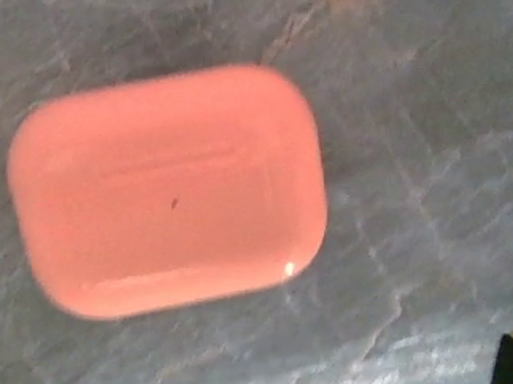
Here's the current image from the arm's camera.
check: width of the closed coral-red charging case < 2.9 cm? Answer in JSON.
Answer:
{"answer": false}
